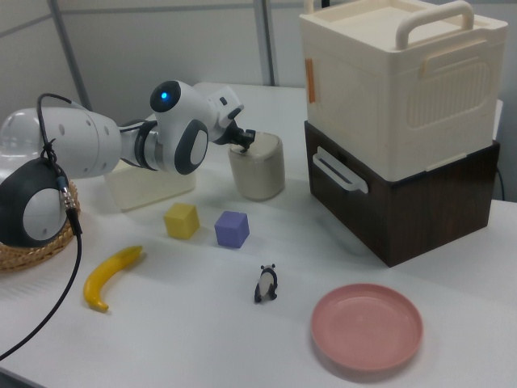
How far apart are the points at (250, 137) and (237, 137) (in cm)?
3.3
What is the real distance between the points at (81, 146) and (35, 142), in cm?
6.9
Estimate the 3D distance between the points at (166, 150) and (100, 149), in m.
0.215
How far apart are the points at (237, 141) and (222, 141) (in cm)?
6.7
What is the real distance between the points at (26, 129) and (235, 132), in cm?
52.9
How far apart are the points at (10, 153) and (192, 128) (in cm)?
36.6
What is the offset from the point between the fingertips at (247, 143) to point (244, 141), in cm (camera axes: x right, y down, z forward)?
-0.7, 0.1, -5.2
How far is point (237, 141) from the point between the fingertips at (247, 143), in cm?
8.6
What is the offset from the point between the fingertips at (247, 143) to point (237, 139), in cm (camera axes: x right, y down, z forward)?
-2.3, -0.1, -8.7
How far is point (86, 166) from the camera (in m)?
0.747
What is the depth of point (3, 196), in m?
0.596
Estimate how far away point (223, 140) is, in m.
1.111
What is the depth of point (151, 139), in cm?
97.3
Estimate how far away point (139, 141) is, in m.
0.986
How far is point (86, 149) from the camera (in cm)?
73.0
